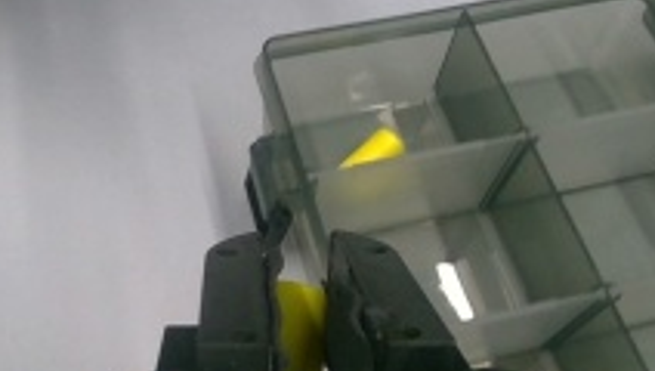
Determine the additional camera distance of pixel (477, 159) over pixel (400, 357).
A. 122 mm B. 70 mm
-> A
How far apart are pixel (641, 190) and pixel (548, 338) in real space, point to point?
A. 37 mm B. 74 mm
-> B
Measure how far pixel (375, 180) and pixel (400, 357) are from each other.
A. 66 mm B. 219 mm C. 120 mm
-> C
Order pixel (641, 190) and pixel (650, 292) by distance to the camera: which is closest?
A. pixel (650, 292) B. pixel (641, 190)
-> A
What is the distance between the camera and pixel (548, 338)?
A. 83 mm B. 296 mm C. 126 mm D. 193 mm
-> D
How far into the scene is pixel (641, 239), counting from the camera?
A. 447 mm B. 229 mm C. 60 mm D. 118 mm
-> B
